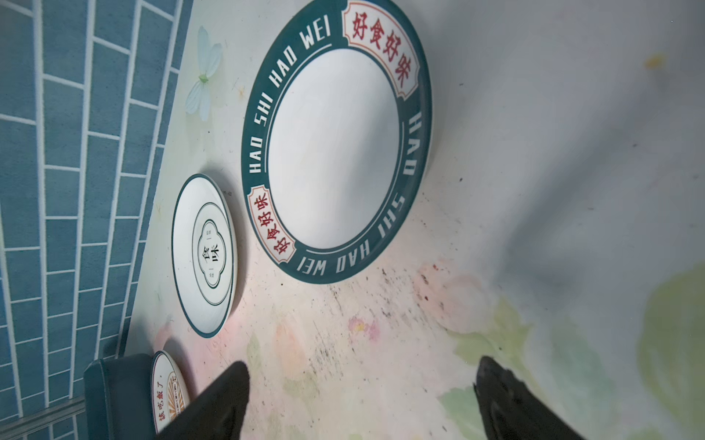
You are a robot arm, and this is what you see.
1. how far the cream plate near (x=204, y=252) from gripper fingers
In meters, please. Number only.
0.301
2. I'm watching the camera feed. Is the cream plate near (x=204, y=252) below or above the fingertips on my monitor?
above
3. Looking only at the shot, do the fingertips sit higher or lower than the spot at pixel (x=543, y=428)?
higher
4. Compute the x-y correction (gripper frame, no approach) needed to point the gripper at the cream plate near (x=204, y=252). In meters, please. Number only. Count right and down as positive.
[-0.195, 0.081]
